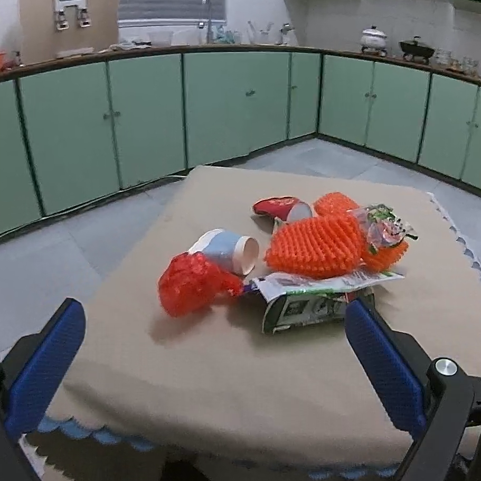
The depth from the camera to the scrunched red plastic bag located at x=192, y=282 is 0.323 meters.
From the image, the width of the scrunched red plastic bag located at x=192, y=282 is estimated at 0.075 meters.
